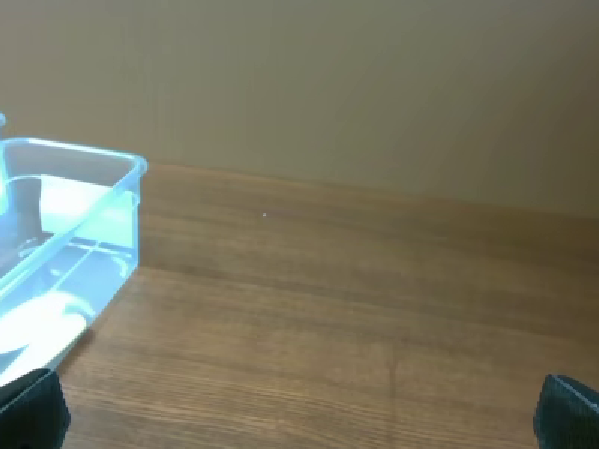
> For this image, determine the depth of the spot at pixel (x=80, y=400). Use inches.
Its depth is about 12.2 in.
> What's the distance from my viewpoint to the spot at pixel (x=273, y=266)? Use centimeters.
The spot at pixel (x=273, y=266) sits about 46.1 cm away.
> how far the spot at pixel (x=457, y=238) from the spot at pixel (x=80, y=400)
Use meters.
The distance is about 0.408 m.
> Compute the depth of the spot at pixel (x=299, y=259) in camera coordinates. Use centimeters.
47.7 cm from the camera.
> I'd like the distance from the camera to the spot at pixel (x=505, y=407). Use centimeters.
The depth is 34.2 cm.
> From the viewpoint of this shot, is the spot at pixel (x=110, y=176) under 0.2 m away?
no
